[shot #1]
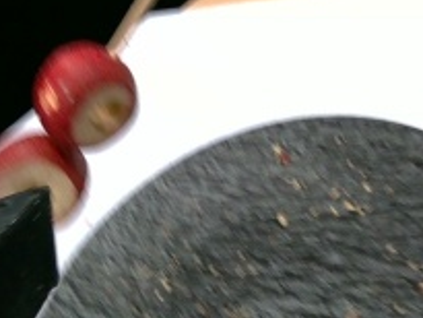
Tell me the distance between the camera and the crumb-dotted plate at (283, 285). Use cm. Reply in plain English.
From the viewpoint of this photo, the crumb-dotted plate at (283, 285) is 18.7 cm away.
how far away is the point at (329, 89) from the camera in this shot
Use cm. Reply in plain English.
The point at (329, 89) has a depth from the camera of 29.6 cm.
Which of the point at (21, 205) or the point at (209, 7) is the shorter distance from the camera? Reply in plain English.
Out of the point at (21, 205) and the point at (209, 7), closest to the camera is the point at (21, 205).
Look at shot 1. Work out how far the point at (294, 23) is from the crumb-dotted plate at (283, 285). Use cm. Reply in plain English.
The point at (294, 23) and the crumb-dotted plate at (283, 285) sit about 27.4 cm from each other.
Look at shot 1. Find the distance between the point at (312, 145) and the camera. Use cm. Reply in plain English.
The range from the camera to the point at (312, 145) is 23.2 cm.
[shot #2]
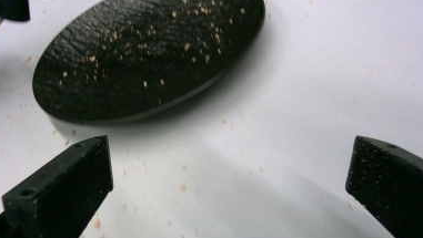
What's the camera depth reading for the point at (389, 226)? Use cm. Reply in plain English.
The range from the camera to the point at (389, 226) is 7.0 cm.
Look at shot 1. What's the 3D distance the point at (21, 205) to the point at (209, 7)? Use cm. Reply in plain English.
Between the point at (21, 205) and the point at (209, 7), the distance is 50.2 cm.
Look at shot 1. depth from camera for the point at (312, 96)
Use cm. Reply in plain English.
From the lens, the point at (312, 96) is about 29.9 cm away.
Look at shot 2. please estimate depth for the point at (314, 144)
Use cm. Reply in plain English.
The estimated depth of the point at (314, 144) from the camera is 13.4 cm.
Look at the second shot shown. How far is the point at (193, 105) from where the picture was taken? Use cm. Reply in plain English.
The distance from the camera to the point at (193, 105) is 17.2 cm.
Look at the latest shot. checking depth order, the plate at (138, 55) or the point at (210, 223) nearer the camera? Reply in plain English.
Checking the plate at (138, 55) against the point at (210, 223), the one with less depth is the point at (210, 223).
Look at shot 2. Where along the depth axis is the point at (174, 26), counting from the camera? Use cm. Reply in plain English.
From the lens, the point at (174, 26) is about 22.1 cm away.
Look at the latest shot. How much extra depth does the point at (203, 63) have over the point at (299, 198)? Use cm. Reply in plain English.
Compared with the point at (299, 198), the point at (203, 63) is farther from the lens by 5.5 cm.
